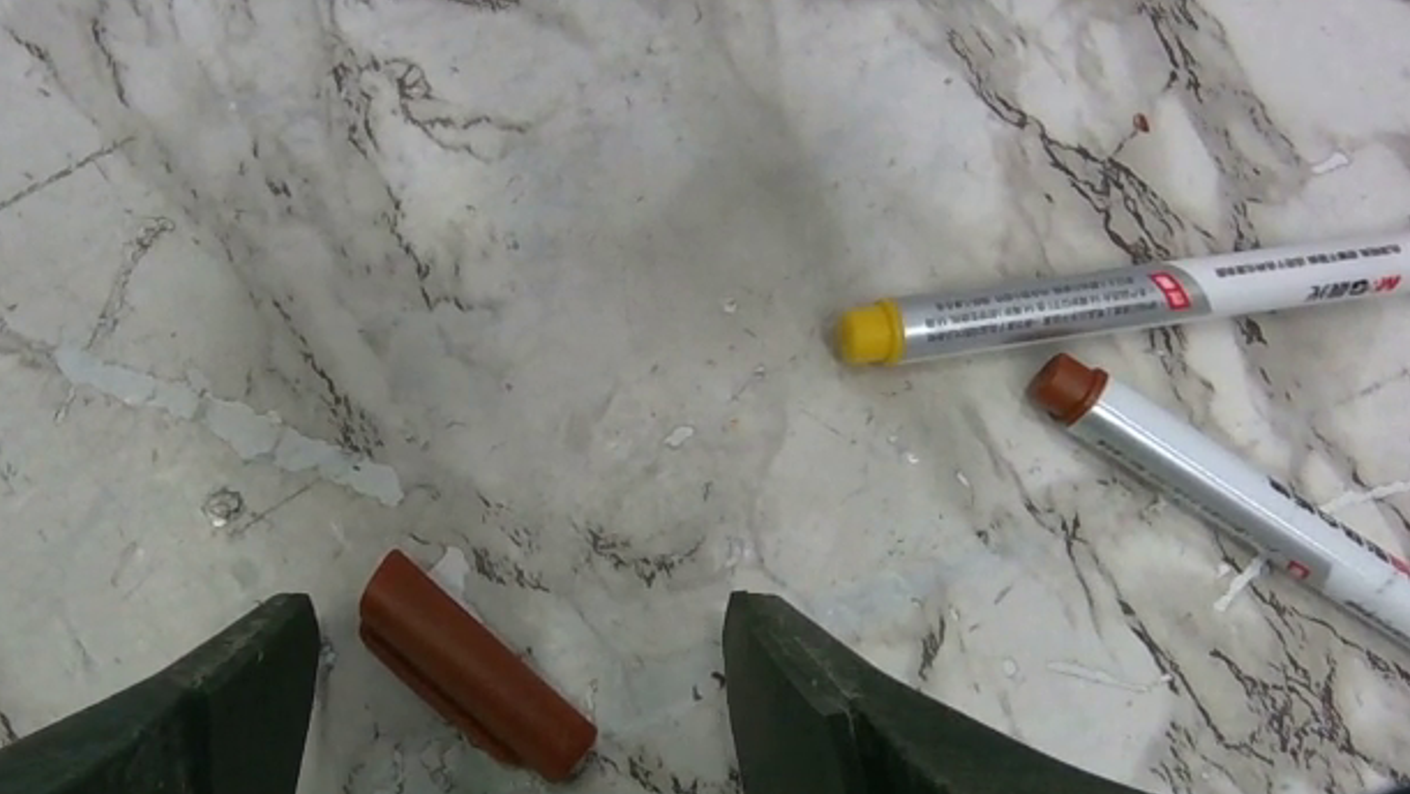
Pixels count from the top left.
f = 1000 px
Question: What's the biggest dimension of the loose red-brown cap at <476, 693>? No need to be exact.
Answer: 43 mm, roughly.

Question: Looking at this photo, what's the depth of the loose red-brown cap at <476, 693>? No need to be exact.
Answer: That's 151 mm.

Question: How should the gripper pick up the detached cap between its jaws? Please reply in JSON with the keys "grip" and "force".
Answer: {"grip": "Align the jaws across the narrow width of the cap and close on its long sides", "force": "gentle, so that the plastic is neither crushed nor made to slip"}

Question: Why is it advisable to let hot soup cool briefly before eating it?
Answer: Allowing it to cool briefly helps to prevent burns to the mouth and tongue.

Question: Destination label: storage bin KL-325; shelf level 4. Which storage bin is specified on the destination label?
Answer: Storage bin KL-325.

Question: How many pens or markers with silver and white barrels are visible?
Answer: Two such pens or markers are visible.

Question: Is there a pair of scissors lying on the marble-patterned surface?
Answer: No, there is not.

